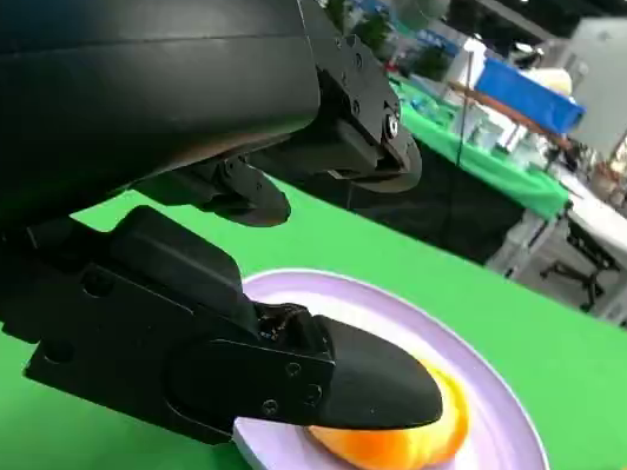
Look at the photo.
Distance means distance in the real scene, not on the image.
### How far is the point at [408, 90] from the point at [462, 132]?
The distance is about 30.8 centimeters.

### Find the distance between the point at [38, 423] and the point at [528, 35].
619.3 centimeters or so.

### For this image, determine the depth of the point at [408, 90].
I'd say 119.2 centimeters.

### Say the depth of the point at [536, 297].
That's 56.8 centimeters.

